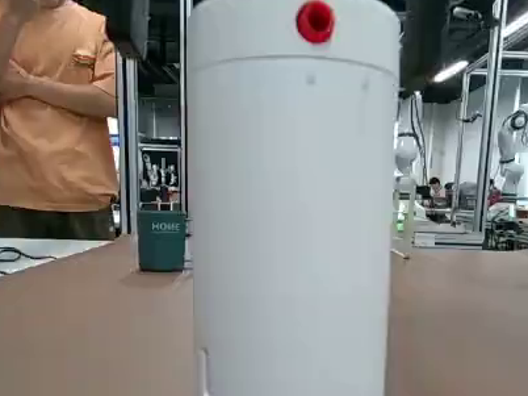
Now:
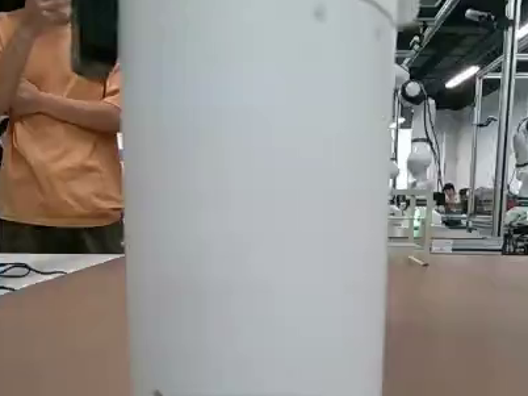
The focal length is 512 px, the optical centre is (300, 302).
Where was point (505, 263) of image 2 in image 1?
[484, 258]
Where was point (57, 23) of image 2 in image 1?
[45, 7]
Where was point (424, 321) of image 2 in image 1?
[402, 311]
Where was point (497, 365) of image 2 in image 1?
[466, 351]
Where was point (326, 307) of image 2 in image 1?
[310, 289]
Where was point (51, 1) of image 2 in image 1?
out of view
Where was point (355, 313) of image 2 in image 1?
[331, 294]
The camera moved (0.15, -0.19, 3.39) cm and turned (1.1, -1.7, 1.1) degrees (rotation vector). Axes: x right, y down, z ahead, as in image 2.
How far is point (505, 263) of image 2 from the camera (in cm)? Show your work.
Same point in image 1: (484, 258)
Lens distortion: small
With the camera's turn undone = (484, 258) rotated by (-1.1, 1.7, -1.1) degrees = (500, 264)
Parallax in x = 500 - 505 = -5 px, too small to triangulate
Depth by eye ≈ 115.8 cm
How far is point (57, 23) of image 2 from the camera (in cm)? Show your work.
Same point in image 1: (45, 7)
Lens distortion: small
With the camera's turn undone = (45, 7) rotated by (-1.1, 1.7, -1.1) degrees = (61, 29)
Parallax in y = 29 - 23 = 6 px, too small to triangulate
Depth by eye ≈ 139.7 cm
